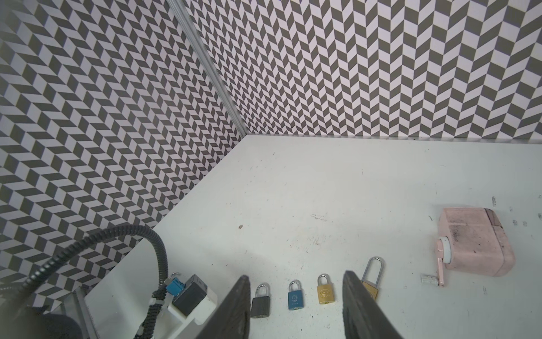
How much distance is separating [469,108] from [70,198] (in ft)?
3.221

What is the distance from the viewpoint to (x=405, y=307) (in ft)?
0.875

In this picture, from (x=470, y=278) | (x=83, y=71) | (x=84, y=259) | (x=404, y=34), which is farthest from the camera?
(x=84, y=259)

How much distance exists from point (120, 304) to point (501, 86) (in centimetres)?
92.5

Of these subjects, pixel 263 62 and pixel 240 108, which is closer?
pixel 263 62

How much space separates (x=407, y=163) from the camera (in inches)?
17.46

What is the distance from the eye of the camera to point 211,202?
23.41 inches

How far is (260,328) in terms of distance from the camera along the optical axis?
0.312m

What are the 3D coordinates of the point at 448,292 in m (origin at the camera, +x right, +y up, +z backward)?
(0.219, -0.147, -0.262)

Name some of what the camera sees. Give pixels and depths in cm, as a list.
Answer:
- pink box [475,243]: 24.6 cm
- chevron-patterned walls [351,58]: 47.1 cm
- long-shackled brass padlock [372,279]: 30.6 cm

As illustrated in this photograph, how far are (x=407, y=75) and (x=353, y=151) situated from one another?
205 millimetres

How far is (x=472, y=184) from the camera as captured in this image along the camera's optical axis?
35.9 cm

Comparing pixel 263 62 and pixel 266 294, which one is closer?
pixel 266 294

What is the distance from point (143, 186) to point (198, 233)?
0.884ft

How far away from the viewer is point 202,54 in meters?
0.689

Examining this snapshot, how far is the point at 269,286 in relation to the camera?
0.353 m

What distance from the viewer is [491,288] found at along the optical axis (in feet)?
0.815

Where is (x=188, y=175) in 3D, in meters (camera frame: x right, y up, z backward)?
(-0.396, 0.013, -0.723)
